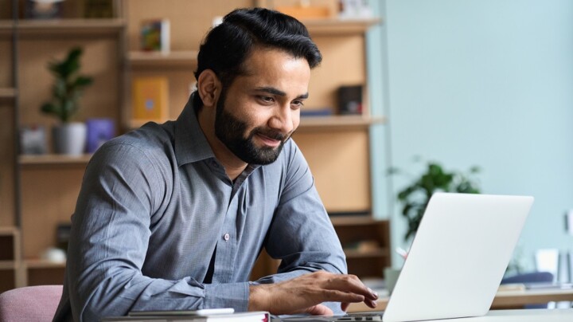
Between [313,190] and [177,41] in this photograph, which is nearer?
[313,190]

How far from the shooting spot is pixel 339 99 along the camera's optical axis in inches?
205

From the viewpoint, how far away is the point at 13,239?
4.86m

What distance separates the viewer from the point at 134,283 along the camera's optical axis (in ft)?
4.63

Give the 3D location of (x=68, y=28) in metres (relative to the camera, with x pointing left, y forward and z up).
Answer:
(1.31, 5.02, 0.80)

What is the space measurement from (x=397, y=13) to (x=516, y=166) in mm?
1298

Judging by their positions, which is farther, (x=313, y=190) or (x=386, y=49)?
(x=386, y=49)

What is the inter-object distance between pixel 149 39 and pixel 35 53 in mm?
733

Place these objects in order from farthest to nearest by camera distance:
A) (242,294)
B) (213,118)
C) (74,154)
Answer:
(74,154)
(213,118)
(242,294)

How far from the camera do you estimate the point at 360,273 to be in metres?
5.22

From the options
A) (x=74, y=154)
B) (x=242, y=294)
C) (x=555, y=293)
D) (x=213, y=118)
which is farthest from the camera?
(x=74, y=154)

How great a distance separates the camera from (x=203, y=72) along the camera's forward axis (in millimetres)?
1807

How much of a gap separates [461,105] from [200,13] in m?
1.84

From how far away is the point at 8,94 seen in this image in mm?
4895

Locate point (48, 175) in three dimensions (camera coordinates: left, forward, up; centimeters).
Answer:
(145, 509, -9)

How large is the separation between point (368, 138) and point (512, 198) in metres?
3.83

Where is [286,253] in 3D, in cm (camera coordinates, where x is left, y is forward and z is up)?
(0, 189, -21)

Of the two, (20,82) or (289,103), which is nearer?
(289,103)

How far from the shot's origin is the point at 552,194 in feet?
18.2

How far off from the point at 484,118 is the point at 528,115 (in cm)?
30

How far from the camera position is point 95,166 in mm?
1566

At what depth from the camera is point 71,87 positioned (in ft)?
16.0

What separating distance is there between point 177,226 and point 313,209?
0.40 m
